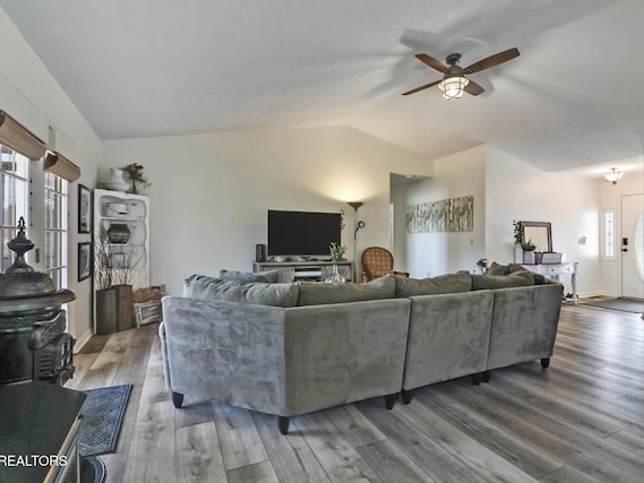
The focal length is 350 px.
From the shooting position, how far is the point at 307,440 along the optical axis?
79.3 inches

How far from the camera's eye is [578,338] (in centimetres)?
397

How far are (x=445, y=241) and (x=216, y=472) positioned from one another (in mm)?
5820

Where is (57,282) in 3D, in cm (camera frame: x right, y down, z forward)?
(-237, 37, 320)

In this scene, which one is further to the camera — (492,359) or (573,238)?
(573,238)

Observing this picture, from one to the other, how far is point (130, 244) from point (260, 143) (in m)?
2.44

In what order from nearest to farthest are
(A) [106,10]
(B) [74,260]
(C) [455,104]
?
(A) [106,10]
(B) [74,260]
(C) [455,104]

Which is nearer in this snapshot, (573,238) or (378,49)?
(378,49)

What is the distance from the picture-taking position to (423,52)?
339 centimetres

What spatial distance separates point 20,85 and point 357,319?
262 centimetres

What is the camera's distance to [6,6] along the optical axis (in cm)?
198

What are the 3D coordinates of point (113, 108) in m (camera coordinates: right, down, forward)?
(-2.12, -1.36, 3.64)

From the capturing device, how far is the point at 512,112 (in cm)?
457

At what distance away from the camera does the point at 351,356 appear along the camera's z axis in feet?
7.28

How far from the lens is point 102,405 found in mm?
2395

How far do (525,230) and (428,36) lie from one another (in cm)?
431

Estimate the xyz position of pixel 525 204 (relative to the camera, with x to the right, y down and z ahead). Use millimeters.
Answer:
(3557, -651, 6117)

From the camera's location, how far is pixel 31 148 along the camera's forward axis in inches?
89.7

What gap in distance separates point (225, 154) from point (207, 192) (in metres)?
0.66

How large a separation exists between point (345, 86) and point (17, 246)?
3482 millimetres

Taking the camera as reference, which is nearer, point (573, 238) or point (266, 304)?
point (266, 304)

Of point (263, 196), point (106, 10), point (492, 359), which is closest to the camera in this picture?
point (106, 10)

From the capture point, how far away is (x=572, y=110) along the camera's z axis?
13.8 feet
